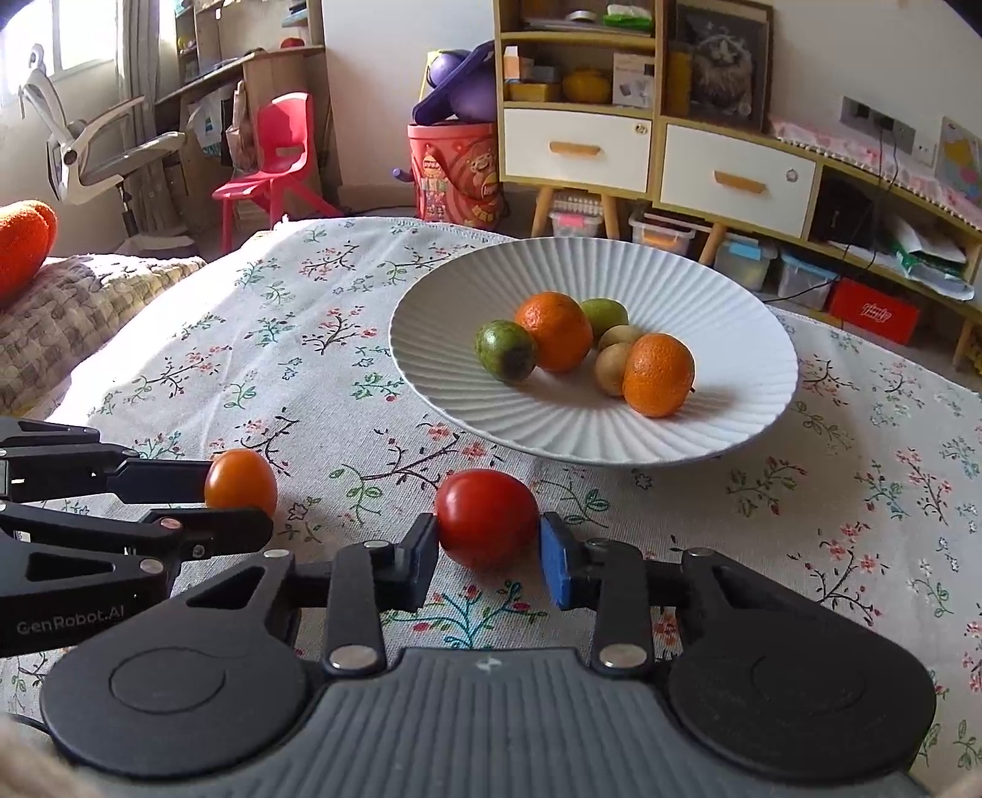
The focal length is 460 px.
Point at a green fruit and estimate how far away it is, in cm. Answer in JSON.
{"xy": [505, 350], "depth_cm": 20.5}
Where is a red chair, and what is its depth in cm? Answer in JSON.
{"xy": [277, 148], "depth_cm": 121.3}
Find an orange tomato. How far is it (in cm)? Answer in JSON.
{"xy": [240, 480], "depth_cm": 15.5}
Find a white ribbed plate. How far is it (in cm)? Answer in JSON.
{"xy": [613, 423], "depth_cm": 19.2}
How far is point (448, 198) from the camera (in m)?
1.13
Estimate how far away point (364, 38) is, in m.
1.10
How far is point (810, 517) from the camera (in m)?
0.17
